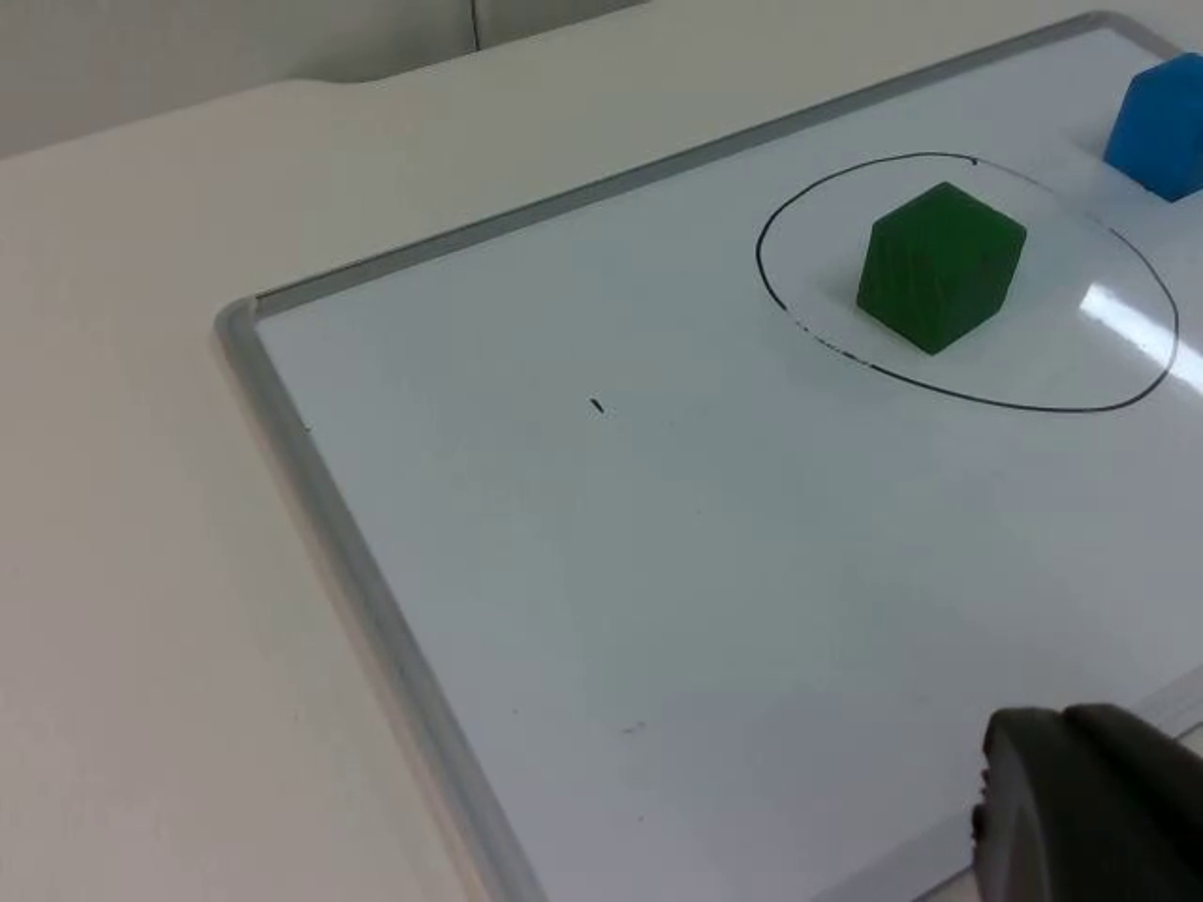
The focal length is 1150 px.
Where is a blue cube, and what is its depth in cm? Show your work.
Position in the image: (1155, 145)
Endpoints: (1154, 68), (1154, 192)
Size in pixels = 192 - 68 = 124 px
Physical size: about 6.4 cm
Depth = focal length * physical size / size in pixels = 1150 * 6.4 / 124 = 59.4 cm
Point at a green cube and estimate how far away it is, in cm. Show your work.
Position in the image: (942, 262)
Endpoints: (898, 331), (976, 200)
Size in pixels = sqrt((976 - 898)^2 + (331 - 200)^2) = 152 px
Physical size: about 6.8 cm
Depth = focal length * physical size / size in pixels = 1150 * 6.8 / 152 = 51.4 cm
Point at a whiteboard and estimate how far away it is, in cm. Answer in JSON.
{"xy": [707, 562], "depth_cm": 46.9}
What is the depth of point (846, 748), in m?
0.414
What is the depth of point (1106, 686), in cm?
42.9
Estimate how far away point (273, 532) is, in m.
0.482
